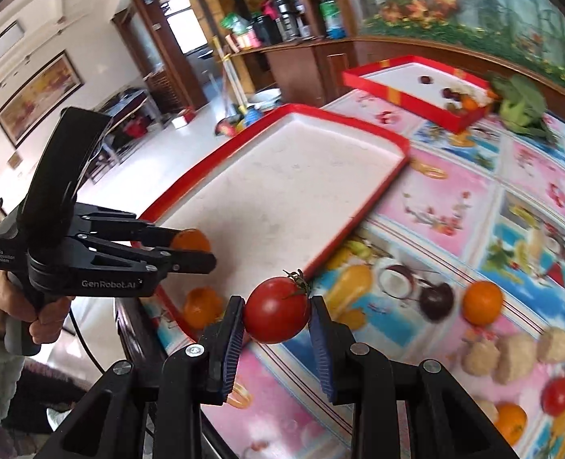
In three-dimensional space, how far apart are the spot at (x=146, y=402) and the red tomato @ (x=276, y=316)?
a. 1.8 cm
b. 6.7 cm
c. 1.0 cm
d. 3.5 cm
b
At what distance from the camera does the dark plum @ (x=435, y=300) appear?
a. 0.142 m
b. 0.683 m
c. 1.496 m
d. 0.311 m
a
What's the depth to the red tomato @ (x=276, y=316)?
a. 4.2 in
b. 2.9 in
a
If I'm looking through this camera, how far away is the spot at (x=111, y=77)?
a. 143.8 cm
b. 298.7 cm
b
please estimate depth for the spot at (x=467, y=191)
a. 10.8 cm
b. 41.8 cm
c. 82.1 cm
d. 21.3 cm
d
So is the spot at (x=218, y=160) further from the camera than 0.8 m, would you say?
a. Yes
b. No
b
